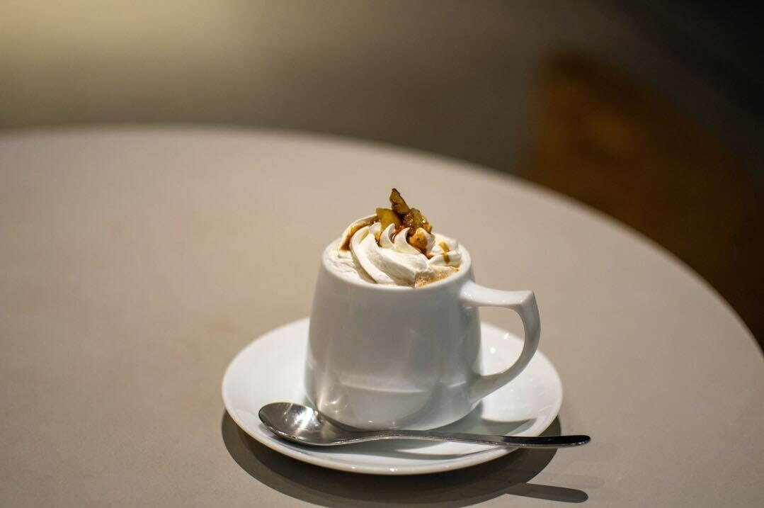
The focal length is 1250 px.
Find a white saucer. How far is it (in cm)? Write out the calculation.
Pixel: (390, 457)
Edges: (223, 397), (555, 416)
Span in the image = sqrt((555 - 223)**2 + (416 - 397)**2) = 333 px
Real span ~ 15.2 cm
Depth = focal length * real span / span in the image = 1250 * 15.2 / 333 = 57.1 cm
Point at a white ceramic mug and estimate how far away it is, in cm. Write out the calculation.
Pixel: (406, 349)
Edges: (307, 363), (539, 331)
Span in the image = sqrt((539 - 307)**2 + (363 - 331)**2) = 234 px
Real span ~ 10.1 cm
Depth = focal length * real span / span in the image = 1250 * 10.1 / 234 = 54.0 cm
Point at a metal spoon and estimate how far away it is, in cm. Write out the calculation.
Pixel: (332, 433)
Edges: (263, 422), (584, 443)
Span in the image = sqrt((584 - 263)**2 + (443 - 422)**2) = 322 px
Real span ~ 13.9 cm
Depth = focal length * real span / span in the image = 1250 * 13.9 / 322 = 54.0 cm
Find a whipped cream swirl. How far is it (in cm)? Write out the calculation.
Pixel: (396, 254)
Edges: (337, 250), (461, 262)
Span in the image = sqrt((461 - 337)**2 + (262 - 250)**2) = 125 px
Real span ~ 5.4 cm
Depth = focal length * real span / span in the image = 1250 * 5.4 / 125 = 54.0 cm
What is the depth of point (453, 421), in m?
0.56
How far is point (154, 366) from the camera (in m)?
0.62
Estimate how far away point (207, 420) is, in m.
0.57
